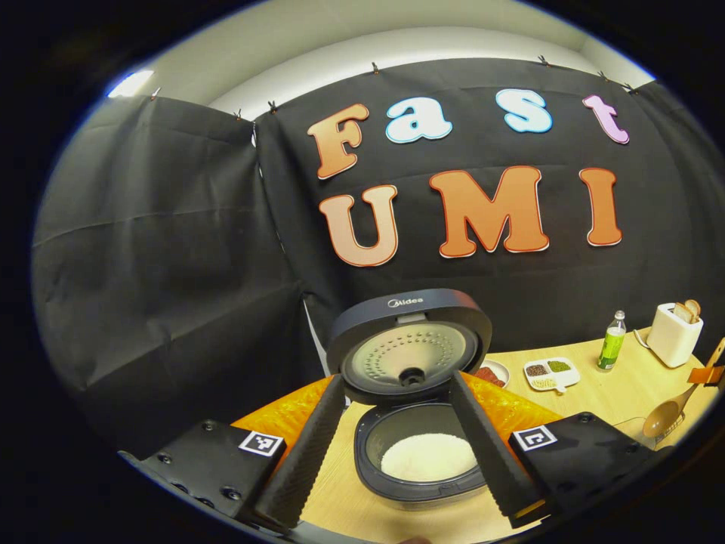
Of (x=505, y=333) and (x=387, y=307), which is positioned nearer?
(x=387, y=307)

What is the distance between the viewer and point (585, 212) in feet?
1.617

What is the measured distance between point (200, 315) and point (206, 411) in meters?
0.344

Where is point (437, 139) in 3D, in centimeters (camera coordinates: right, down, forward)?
(23.9, -50.7, 66.8)

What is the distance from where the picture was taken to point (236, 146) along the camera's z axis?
867 mm

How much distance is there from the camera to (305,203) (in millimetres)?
1008

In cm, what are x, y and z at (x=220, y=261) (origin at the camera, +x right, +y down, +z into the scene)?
(-49.6, -4.4, 74.0)

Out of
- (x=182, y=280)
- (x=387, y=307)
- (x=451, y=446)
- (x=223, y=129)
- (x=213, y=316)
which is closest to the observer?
(x=387, y=307)

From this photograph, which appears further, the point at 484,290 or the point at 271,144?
the point at 271,144

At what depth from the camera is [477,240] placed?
2.266 ft

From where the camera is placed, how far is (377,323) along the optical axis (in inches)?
10.26

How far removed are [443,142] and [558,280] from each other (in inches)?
25.50

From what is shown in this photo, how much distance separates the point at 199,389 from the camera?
0.515 metres

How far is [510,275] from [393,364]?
21.90 inches

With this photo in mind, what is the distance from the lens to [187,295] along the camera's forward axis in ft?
1.936

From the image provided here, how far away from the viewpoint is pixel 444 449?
0.313 m

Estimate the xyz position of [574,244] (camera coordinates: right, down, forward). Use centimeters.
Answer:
(66.7, -10.4, 54.4)

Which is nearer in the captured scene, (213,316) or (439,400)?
(439,400)

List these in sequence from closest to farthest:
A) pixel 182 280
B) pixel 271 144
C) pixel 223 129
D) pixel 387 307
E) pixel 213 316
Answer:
pixel 387 307 → pixel 182 280 → pixel 213 316 → pixel 223 129 → pixel 271 144

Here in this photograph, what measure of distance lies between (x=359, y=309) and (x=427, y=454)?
1.150 ft

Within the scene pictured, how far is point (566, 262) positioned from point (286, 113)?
1.375 meters

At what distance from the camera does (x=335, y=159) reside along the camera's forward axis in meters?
0.851

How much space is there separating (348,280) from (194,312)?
62.7cm
